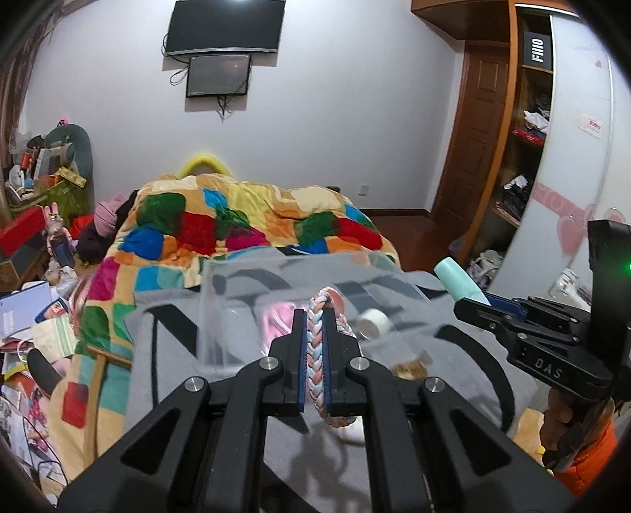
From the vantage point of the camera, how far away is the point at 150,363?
0.709ft

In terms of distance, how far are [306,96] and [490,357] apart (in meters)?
1.772

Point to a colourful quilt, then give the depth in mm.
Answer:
[237, 221], 783 mm

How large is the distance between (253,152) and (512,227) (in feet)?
6.330

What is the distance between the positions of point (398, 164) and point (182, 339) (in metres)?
2.262

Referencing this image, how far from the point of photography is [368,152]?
189.5 centimetres

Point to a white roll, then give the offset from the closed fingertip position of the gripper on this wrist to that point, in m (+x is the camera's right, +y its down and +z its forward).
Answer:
(375, 322), offset (0.075, 0.049, 0.156)

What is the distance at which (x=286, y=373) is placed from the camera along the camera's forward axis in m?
0.076

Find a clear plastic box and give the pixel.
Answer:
(221, 316)

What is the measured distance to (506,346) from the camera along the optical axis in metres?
0.113

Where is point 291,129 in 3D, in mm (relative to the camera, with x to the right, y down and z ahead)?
(-168, -901, 1566)

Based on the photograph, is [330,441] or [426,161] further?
[426,161]

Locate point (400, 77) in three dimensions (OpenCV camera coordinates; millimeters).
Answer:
(718, -1503, 1548)

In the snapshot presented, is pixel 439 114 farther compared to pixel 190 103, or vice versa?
pixel 439 114

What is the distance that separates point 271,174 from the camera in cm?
171.5

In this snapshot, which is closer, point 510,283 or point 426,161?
point 510,283

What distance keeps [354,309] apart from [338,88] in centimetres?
173.9

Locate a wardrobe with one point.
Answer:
(525,158)

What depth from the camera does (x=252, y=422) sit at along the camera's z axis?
1.99 inches

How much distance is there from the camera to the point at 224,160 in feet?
4.995

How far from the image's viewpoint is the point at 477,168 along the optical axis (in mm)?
1725
